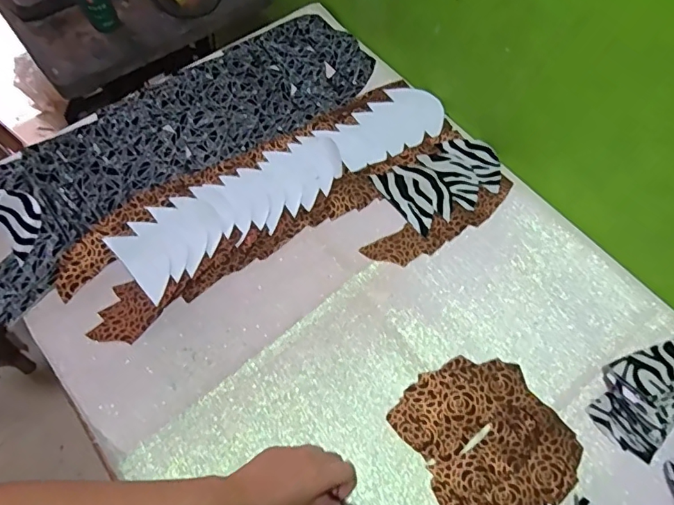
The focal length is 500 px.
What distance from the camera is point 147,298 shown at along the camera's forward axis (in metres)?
0.588

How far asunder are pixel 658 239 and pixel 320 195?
40.3cm

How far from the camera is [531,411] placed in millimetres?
530

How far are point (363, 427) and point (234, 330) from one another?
7.10 inches

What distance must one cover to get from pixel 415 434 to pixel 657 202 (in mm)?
366

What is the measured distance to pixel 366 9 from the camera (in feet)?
2.491

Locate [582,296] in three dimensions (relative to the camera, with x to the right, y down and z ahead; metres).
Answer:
(0.300, 0.054, 0.611)

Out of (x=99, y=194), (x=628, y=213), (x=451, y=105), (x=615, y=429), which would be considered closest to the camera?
(x=615, y=429)

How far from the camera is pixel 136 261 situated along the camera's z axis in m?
0.600

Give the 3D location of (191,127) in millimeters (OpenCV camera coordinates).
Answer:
(-207, -178, 701)

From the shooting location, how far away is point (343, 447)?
52.3cm

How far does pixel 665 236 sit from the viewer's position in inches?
22.06

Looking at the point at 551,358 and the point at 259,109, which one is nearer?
the point at 551,358

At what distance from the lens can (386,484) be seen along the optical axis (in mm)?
507

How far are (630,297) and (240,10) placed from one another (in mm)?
761

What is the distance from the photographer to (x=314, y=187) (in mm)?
657

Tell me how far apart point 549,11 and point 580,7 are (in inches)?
1.25

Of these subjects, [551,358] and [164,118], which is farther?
[164,118]

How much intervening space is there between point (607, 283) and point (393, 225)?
0.272m

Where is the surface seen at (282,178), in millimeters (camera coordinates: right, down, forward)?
(-73, -100, 663)

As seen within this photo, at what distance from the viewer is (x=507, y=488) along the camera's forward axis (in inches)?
19.72

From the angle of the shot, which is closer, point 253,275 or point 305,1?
point 253,275

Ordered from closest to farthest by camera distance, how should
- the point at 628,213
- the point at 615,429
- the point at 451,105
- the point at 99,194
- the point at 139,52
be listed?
the point at 615,429
the point at 628,213
the point at 99,194
the point at 451,105
the point at 139,52
